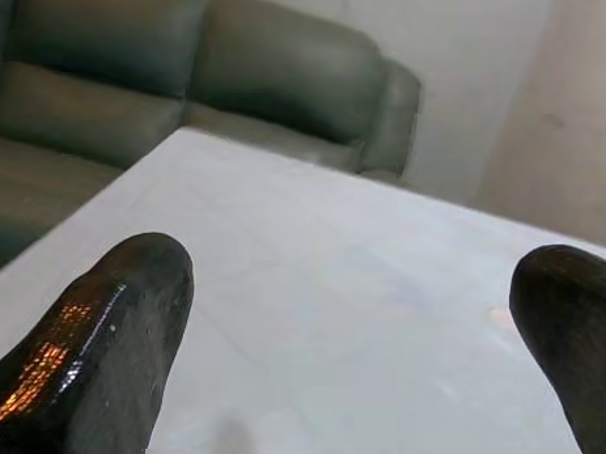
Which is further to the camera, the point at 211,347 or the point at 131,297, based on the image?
the point at 211,347

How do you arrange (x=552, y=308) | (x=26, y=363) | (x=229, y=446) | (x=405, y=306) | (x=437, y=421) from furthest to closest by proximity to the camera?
1. (x=405, y=306)
2. (x=437, y=421)
3. (x=229, y=446)
4. (x=552, y=308)
5. (x=26, y=363)

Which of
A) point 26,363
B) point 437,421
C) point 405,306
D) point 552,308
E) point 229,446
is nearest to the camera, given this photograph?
point 26,363

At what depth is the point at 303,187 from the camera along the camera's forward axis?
73.9 cm

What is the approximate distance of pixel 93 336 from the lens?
0.222 ft

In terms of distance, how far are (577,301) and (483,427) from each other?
11.19 inches

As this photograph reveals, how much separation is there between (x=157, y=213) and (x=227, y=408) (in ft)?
0.851

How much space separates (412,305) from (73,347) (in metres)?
0.429

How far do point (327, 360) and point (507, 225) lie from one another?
23.13 inches

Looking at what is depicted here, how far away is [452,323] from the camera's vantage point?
462mm

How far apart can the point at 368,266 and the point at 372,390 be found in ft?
0.673

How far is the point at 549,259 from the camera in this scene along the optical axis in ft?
0.302

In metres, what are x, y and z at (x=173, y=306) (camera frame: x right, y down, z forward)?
(-0.022, 0.014, 0.093)

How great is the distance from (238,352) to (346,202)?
42.7 cm

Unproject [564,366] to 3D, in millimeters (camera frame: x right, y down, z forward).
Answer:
(43, 23, 86)

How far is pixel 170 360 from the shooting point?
95 mm

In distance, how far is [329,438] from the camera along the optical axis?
28.3cm

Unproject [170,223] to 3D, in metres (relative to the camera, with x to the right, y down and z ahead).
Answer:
(-0.120, -0.004, 0.488)

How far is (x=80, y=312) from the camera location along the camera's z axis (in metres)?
0.072

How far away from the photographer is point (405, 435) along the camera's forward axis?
0.996 ft

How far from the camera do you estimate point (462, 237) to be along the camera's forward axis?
733 millimetres

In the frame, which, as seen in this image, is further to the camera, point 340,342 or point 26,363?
point 340,342

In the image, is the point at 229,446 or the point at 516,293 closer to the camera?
the point at 516,293
